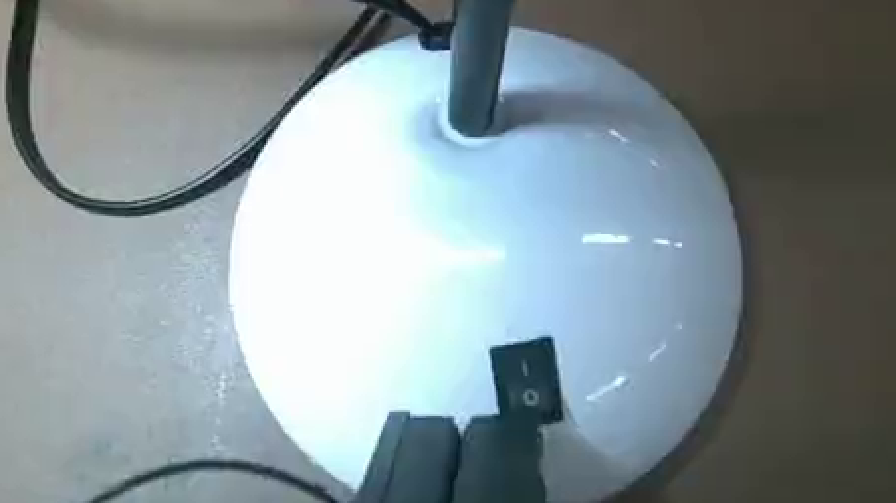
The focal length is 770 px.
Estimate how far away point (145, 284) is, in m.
0.21
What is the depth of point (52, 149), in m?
0.22
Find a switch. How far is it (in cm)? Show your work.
Location: (526, 377)
Edges: (496, 387), (558, 378)
Apparent size = sqrt((558 - 496)^2 + (387 - 378)^2) = 63 px
Physical size ≈ 1.5 cm
Depth = focal length * physical size / apparent size = 770 * 1.5 / 63 = 18.3 cm
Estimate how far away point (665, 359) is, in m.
0.20
